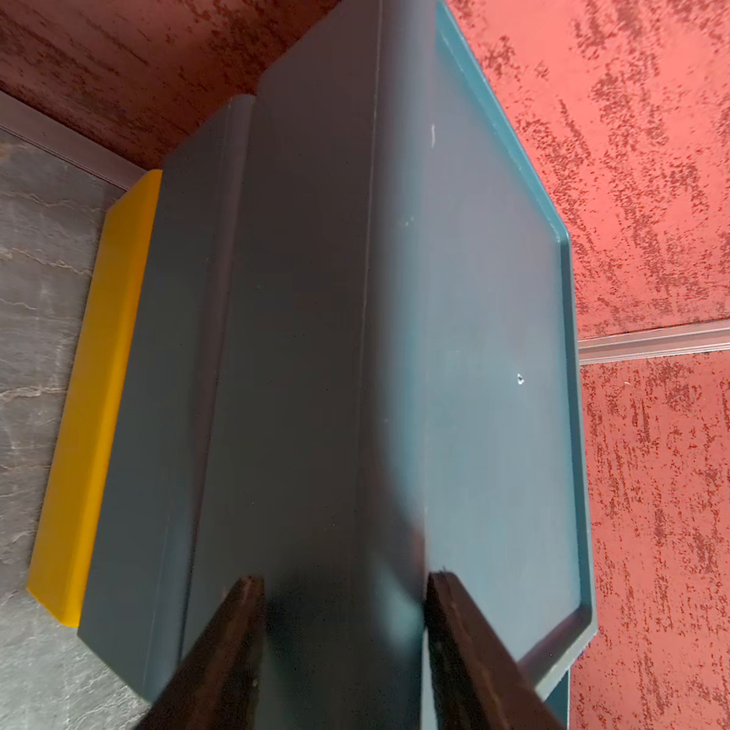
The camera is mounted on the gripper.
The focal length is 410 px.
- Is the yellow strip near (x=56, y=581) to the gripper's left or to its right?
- Left, I think.
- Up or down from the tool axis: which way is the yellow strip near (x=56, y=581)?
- Go down.
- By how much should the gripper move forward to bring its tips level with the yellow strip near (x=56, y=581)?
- Something like 5.6 centimeters.
